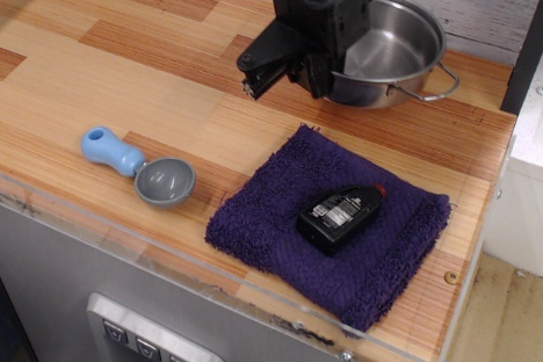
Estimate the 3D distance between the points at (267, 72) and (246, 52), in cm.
2.0
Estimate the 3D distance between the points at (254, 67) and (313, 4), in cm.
4.9
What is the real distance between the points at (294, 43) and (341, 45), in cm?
2.6
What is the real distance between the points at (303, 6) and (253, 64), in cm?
4.1
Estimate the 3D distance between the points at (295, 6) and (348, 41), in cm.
3.4
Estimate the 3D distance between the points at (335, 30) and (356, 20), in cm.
1.6
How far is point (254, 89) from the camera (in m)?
0.396
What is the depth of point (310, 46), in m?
0.379
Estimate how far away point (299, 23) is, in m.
0.382
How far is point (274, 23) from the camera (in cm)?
39.5
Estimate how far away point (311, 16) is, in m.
0.367
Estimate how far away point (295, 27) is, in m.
0.389
